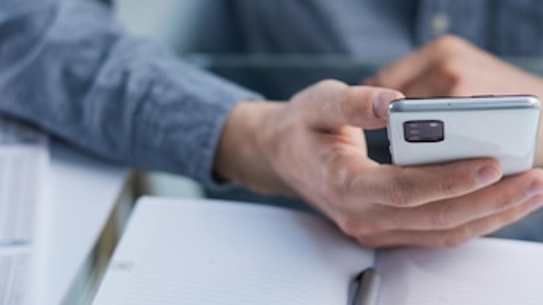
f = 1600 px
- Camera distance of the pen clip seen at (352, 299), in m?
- The pen clip seen at (352, 299) sits 0.809 meters from the camera.
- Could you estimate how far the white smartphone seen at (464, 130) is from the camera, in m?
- In camera coordinates, the white smartphone seen at (464, 130) has a depth of 0.756 meters.
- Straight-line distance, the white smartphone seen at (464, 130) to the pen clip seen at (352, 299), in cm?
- The white smartphone seen at (464, 130) and the pen clip seen at (352, 299) sit about 11.5 centimeters from each other.
